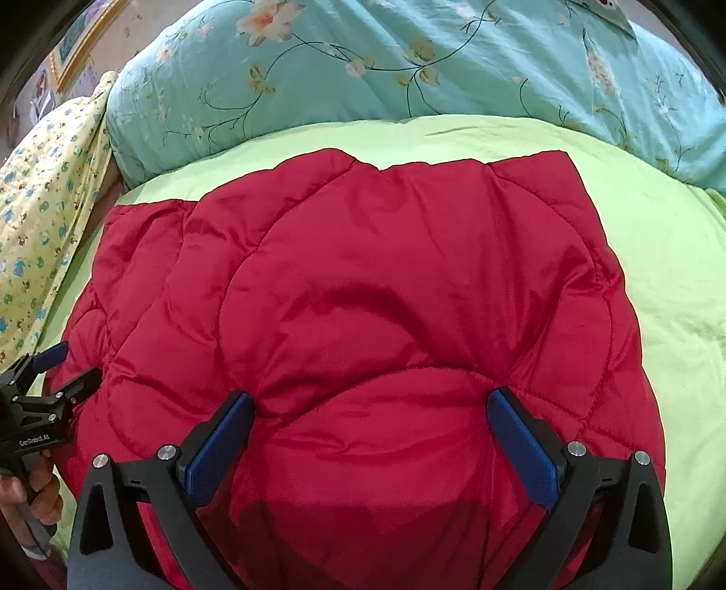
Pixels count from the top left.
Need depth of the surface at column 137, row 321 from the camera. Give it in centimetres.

12.4 centimetres

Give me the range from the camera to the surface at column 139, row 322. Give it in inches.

4.6 inches

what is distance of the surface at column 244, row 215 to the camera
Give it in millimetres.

144 millimetres

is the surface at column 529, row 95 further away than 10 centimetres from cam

yes

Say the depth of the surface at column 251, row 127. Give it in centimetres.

39.4 centimetres

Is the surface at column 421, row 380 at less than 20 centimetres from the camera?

yes

